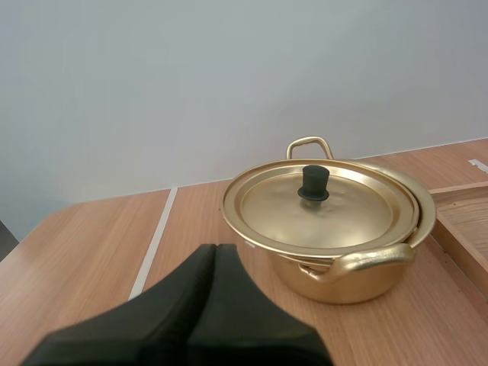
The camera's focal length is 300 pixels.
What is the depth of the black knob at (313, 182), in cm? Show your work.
Physical size ~ 3.1 cm
Edges: (313, 165), (313, 200)
Apparent size = 200 - 165 = 35 px
Distance = focal length * physical size / apparent size = 300 * 3.1 / 35 = 26.6 cm
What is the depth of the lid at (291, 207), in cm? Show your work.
Physical size ~ 16.5 cm
Edges: (222, 205), (418, 212)
Apparent size = sqrt((418 - 222)**2 + (212 - 205)**2) = 196 px
Distance = focal length * physical size / apparent size = 300 * 16.5 / 196 = 25.3 cm
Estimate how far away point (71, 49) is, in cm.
38.4
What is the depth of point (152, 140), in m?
0.459
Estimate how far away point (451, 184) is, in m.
0.379
